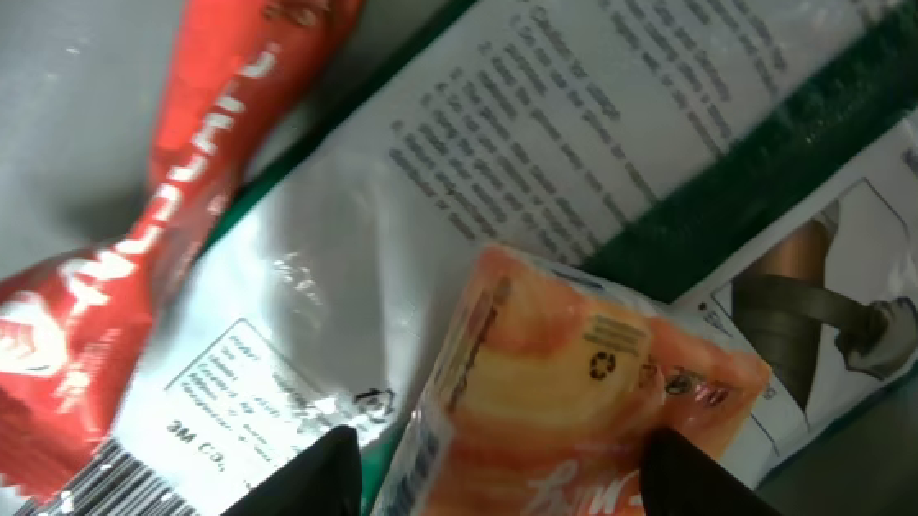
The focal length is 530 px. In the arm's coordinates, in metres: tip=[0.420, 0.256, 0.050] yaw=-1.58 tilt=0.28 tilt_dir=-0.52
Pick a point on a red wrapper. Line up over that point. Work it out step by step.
Red wrapper: pixel (61, 323)
Where the gripper would land: (491, 456)
Error right in the picture ≈ -0.069 m
Error up in the picture ≈ 0.025 m
Picture right, in the arm's axes = (cos(yaw), sin(yaw)) = (cos(-1.58), sin(-1.58)) = (-0.009, -1.000)
Picture up, in the arm's axes = (-sin(yaw), cos(yaw)) = (1.000, -0.009)
Move = error right × picture right + error up × picture up = -0.069 × (-0.009, -1.000) + 0.025 × (1.000, -0.009) = (0.026, 0.069) m
New position = tip + move = (0.420, 0.256) + (0.026, 0.069) = (0.446, 0.325) m
Distance to move = √(0.026² + 0.069²) = 0.074 m
Lined up before moving (within 0.02 m)? 0.074 ≥ 0.02, so no
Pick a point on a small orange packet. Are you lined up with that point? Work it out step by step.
Small orange packet: pixel (546, 325)
Where the gripper would land: (491, 456)
Error right in the picture ≈ 0.007 m
Error up in the picture ≈ 0.028 m
Picture right, in the arm's axes = (cos(yaw), sin(yaw)) = (cos(-1.58), sin(-1.58)) = (-0.009, -1.000)
Picture up, in the arm's axes = (-sin(yaw), cos(yaw)) = (1.000, -0.009)
Move = error right × picture right + error up × picture up = 0.007 × (-0.009, -1.000) + 0.028 × (1.000, -0.009) = (0.028, -0.007) m
New position = tip + move = (0.420, 0.256) + (0.028, -0.007) = (0.448, 0.249) m
Distance to move = √(0.028² + (-0.007)²) = 0.029 m
Lined up (within 0.02 m)? 0.029 ≥ 0.02, so no
